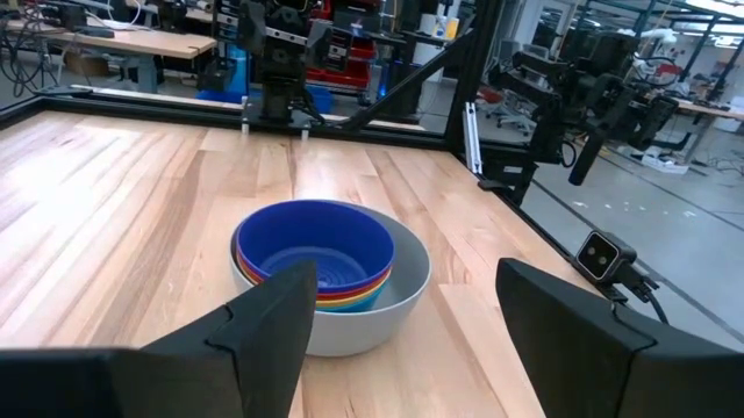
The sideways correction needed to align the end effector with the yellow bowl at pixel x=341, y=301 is 3.3 cm left.
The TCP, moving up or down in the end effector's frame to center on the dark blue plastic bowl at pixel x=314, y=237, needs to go 8.2 cm down.
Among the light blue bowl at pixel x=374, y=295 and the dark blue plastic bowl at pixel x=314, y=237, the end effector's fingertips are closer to the light blue bowl.
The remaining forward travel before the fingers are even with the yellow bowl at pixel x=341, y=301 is 12.1 cm.
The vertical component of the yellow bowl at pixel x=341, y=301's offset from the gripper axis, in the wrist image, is 8.8 cm down.
